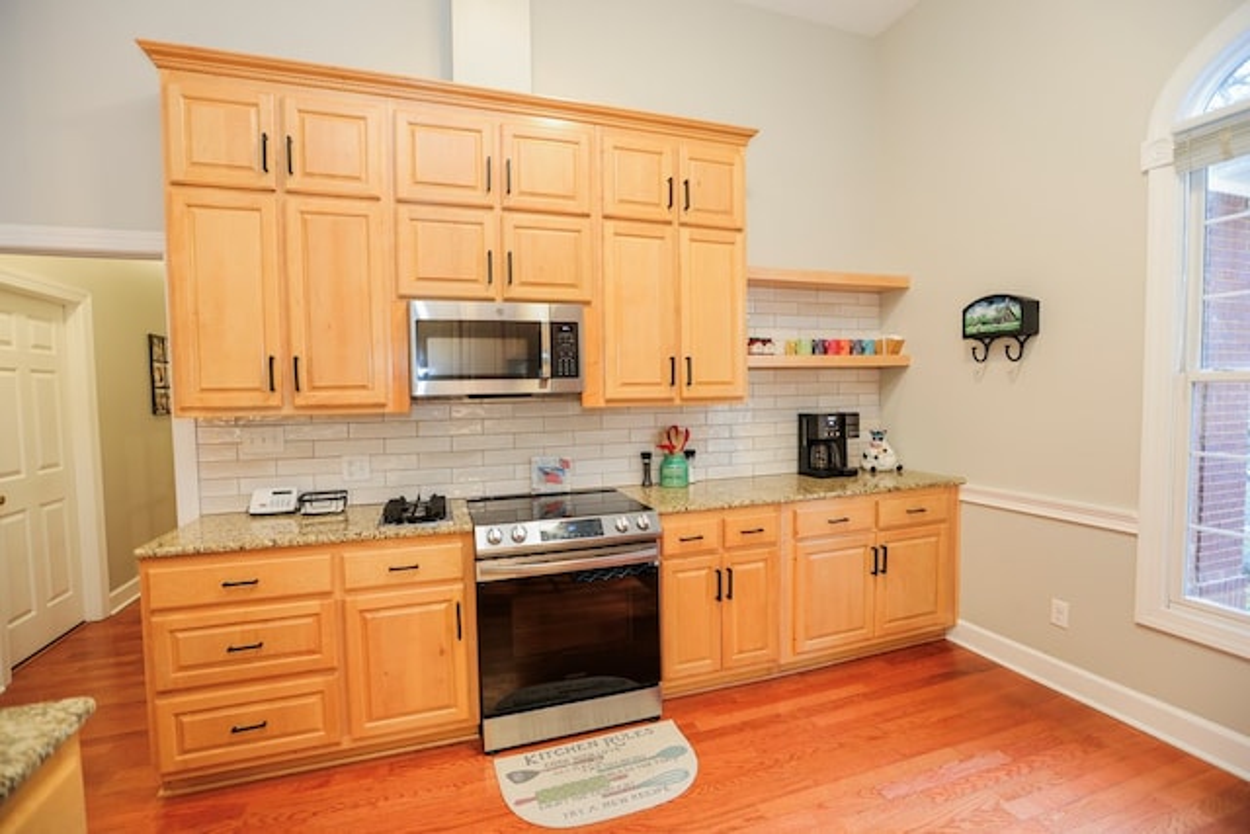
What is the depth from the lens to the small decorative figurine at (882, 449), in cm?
343.9
